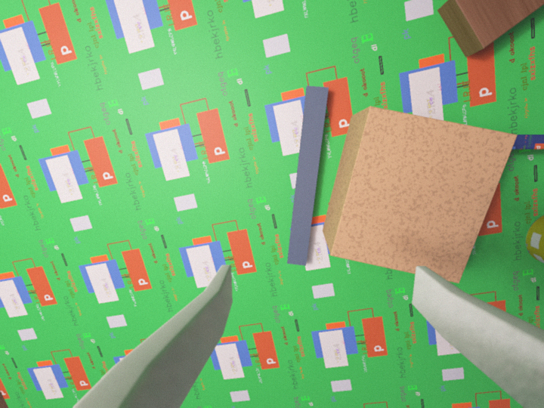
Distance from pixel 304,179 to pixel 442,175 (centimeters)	16
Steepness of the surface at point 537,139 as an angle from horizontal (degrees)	1
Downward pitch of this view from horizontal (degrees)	77
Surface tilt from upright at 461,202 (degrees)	90
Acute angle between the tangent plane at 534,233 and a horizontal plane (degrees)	90
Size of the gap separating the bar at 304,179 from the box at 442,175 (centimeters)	2
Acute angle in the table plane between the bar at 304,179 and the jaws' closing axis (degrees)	85
